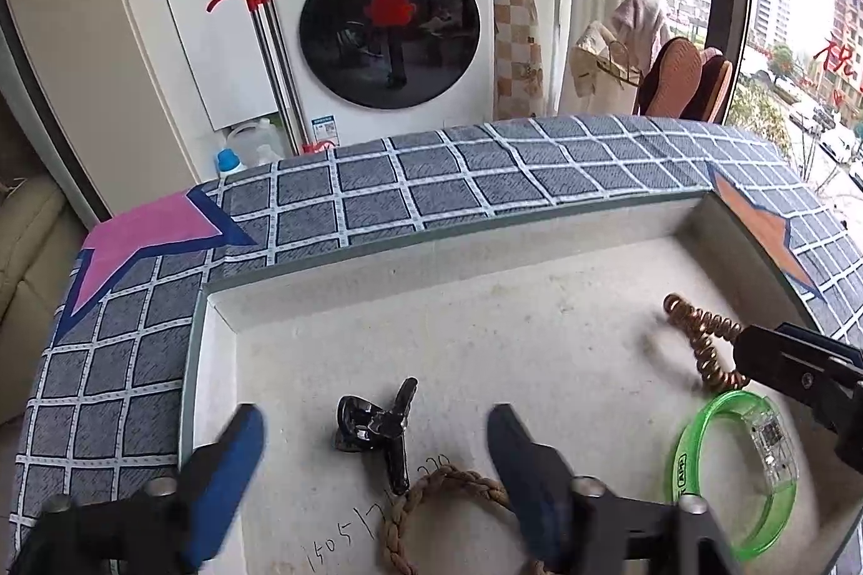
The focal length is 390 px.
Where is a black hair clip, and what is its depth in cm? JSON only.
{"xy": [377, 432], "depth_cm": 12.4}
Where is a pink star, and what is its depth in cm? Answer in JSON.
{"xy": [146, 238], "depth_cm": 24.9}
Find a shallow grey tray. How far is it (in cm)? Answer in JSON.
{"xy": [433, 251], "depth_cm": 16.5}
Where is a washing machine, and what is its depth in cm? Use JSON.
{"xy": [389, 26], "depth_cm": 81.2}
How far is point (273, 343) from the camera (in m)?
0.174
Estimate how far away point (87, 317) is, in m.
0.211
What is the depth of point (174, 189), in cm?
78.8
